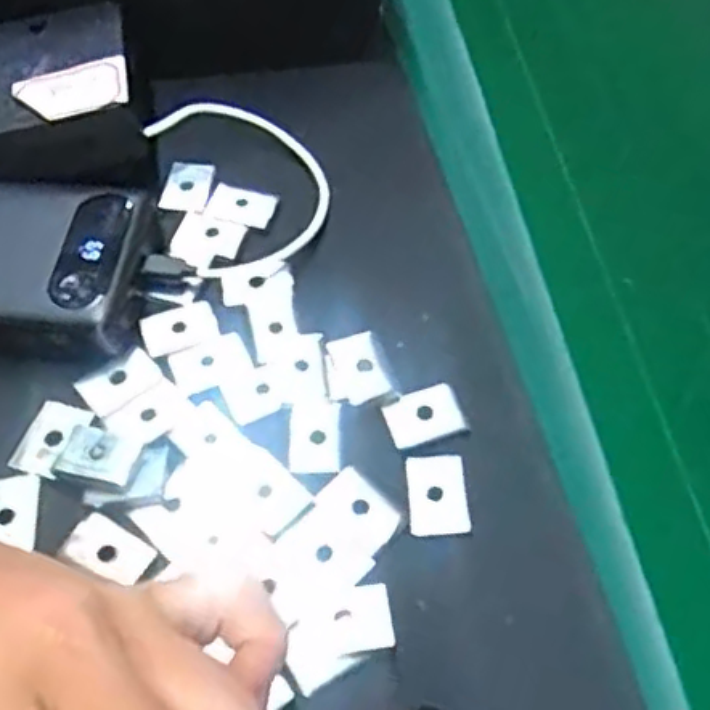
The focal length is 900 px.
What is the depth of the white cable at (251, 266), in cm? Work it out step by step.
Edge pixels: (203, 101), (265, 276)
True size ≈ 8.0 cm
Size in the image = √((265 - 203)² + (276 - 101)²) = 186 px
Distance from the camera = focal length × true size / size in the image = 900 × 8.0 / 186 = 38.7 cm
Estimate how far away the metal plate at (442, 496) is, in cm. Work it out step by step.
Edge pixels: (438, 455), (438, 536)
True size ≈ 2.8 cm
Size in the image = 536 - 455 = 81 px
Distance from the camera = focal length × true size / size in the image = 900 × 2.8 / 81 = 31.1 cm
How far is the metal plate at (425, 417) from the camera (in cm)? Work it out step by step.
Edge pixels: (387, 429), (459, 404)
True size ≈ 2.8 cm
Size in the image = √((459 - 387)² + (429 - 404)²) = 76 px
Distance from the camera = focal length × true size / size in the image = 900 × 2.8 / 76 = 33.2 cm
